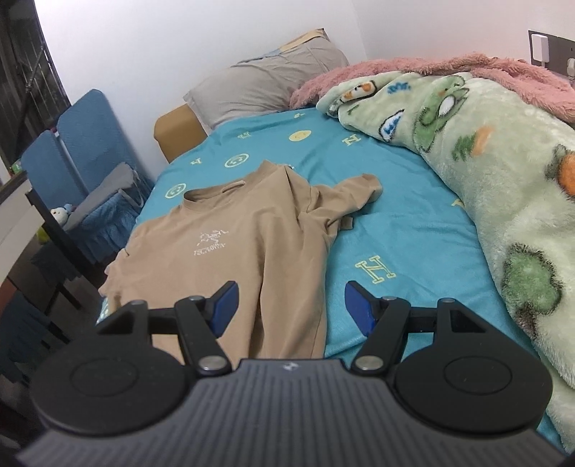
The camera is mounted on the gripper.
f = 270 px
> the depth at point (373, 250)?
0.358 meters.
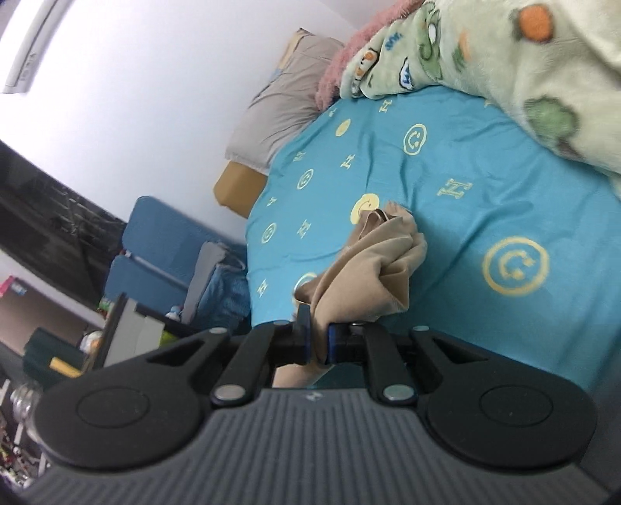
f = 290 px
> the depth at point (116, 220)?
1.373 meters.
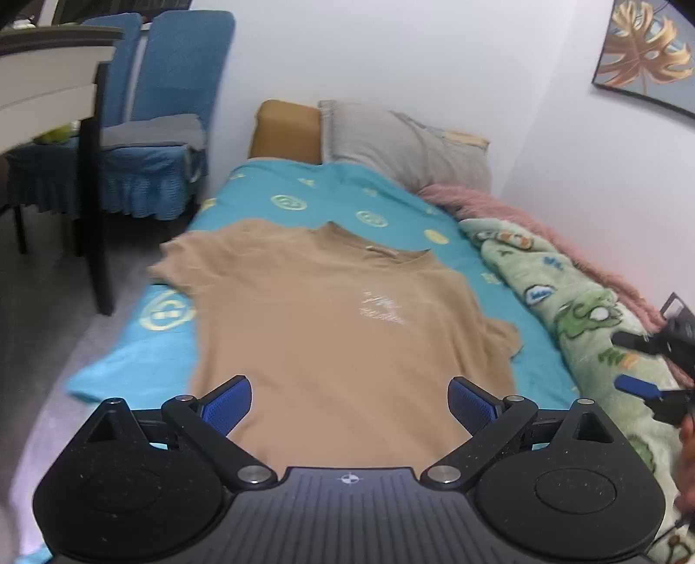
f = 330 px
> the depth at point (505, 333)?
0.536 meters.
